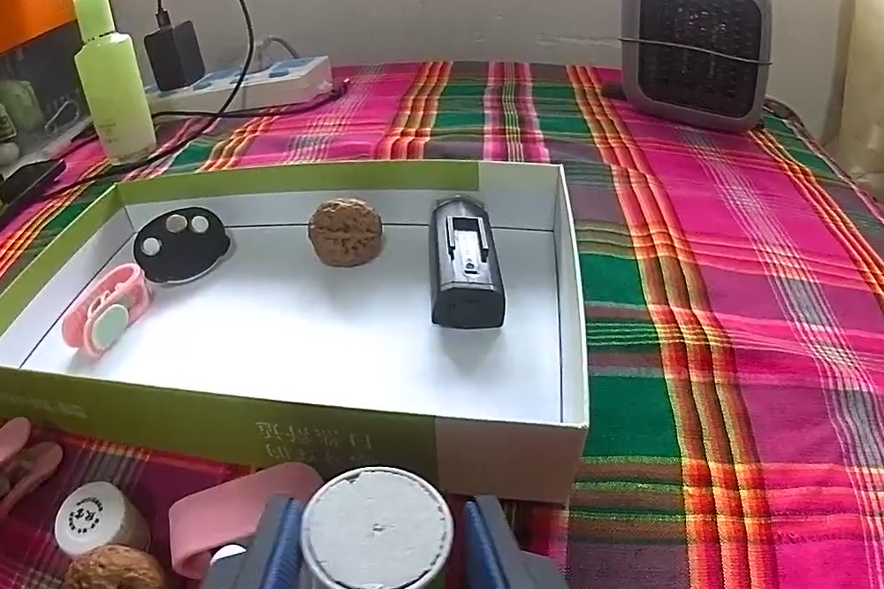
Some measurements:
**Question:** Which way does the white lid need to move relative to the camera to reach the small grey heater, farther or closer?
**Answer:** farther

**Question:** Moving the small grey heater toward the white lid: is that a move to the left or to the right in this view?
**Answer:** left

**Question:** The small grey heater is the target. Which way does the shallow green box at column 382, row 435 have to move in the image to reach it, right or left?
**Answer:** right

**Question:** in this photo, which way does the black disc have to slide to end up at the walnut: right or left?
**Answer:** right

